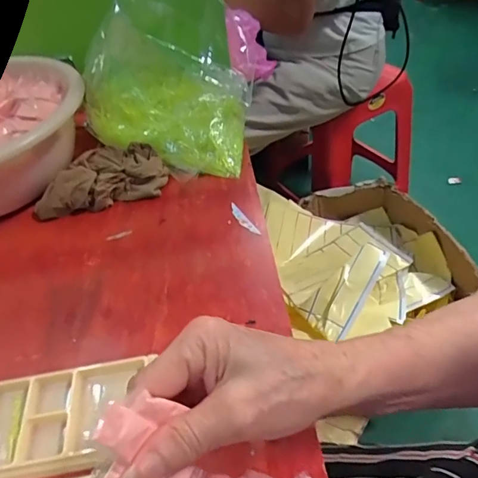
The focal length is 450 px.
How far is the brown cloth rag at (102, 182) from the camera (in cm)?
52.5
